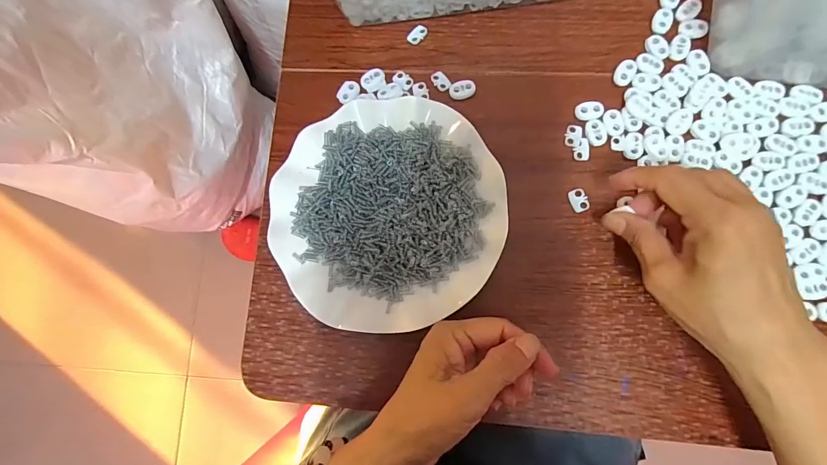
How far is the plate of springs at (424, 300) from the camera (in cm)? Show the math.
Endpoints: (269, 215), (508, 215)
Physical span ≈ 19.4 cm
Span in the image = 508 − 269 = 239 px
Focal length ≈ 390 px
Depth = focal length × physical span / span in the image = 390 × 19.4 / 239 = 31.7 cm
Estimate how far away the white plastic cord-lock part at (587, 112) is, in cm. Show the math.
Endpoints: (574, 114), (604, 107)
Physical span ≈ 2.5 cm
Span in the image = √((604 − 574)² + (114 − 107)²) = 31 px
Depth = focal length × physical span / span in the image = 390 × 2.5 / 31 = 31.5 cm
